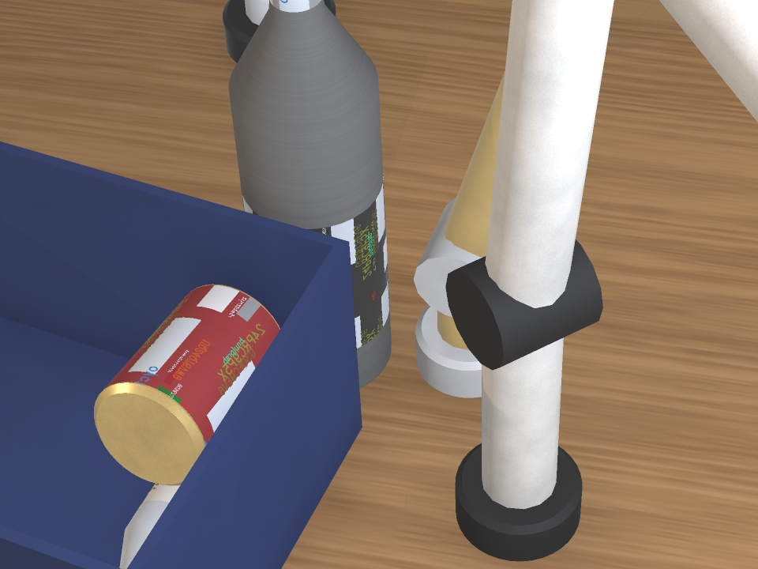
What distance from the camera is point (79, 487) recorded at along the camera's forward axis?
3.808 ft

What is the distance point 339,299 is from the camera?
107.9cm

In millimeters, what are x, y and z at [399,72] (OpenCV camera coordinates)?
(16, -167, 1439)

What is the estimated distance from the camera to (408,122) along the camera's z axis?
1.397 m

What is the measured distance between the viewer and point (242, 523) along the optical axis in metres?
1.031

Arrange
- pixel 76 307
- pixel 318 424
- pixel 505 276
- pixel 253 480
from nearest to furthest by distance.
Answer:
pixel 505 276
pixel 253 480
pixel 318 424
pixel 76 307

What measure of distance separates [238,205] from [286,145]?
294mm

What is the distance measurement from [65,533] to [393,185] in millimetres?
373

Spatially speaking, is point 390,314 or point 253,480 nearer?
point 253,480

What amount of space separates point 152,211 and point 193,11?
16.87 inches

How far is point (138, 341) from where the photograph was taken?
3.994 feet

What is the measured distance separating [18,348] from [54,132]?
22.5cm

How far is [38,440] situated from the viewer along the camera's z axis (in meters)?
1.189

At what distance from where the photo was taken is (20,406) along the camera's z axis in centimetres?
121.0

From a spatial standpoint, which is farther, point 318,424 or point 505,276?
point 318,424

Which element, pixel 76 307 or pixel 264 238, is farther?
pixel 76 307

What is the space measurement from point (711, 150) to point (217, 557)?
549 millimetres

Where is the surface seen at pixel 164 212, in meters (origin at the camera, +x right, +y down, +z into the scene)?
(-0.130, -0.043, 1.111)

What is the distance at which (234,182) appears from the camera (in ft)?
4.453

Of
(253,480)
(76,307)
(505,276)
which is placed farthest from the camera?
(76,307)

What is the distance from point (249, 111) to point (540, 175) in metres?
0.230

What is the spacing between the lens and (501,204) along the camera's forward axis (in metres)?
0.918

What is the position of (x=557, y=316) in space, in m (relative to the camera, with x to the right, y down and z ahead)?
(0.095, 0.017, 0.974)
